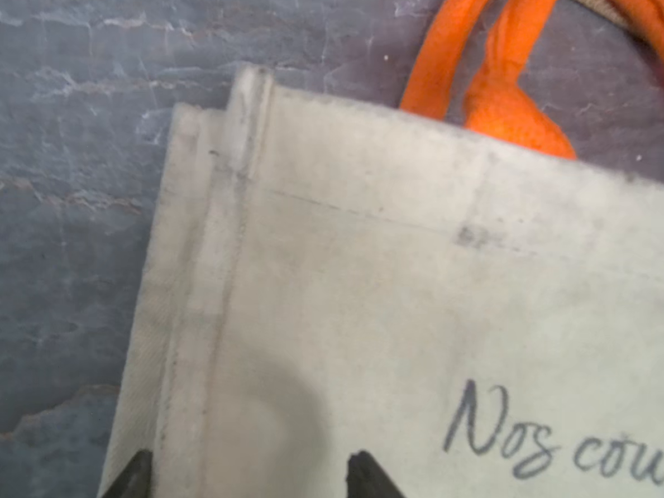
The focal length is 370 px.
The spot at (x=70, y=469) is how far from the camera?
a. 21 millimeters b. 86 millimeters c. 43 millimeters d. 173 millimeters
b
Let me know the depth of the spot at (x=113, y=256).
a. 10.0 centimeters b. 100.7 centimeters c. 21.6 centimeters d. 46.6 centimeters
a
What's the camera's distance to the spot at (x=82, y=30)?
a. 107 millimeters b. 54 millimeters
a
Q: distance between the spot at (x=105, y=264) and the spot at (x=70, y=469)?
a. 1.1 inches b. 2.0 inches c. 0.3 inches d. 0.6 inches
b
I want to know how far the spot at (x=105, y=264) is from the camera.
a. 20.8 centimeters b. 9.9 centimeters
b
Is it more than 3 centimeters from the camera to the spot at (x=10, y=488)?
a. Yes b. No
a
